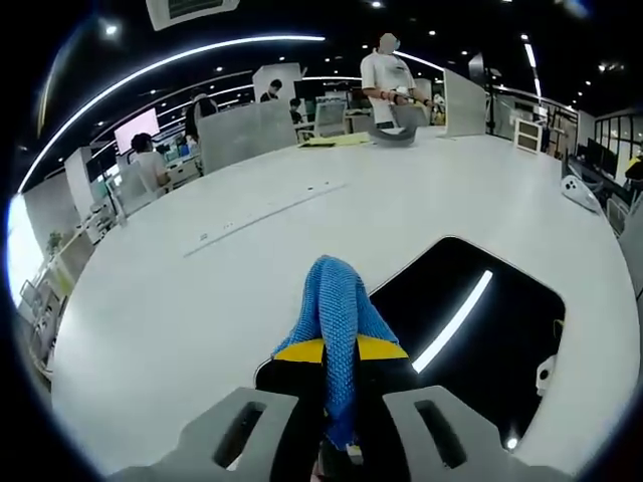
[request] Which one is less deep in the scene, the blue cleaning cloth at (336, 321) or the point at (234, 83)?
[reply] The blue cleaning cloth at (336, 321).
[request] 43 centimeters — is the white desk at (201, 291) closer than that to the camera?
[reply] Yes.
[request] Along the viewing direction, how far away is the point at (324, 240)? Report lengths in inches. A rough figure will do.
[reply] About 9 inches.
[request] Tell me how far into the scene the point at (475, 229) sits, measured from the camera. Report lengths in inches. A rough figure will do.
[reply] About 9 inches.
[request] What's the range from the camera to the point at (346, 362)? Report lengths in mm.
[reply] About 85 millimeters.
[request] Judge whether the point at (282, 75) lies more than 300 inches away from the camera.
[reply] No.
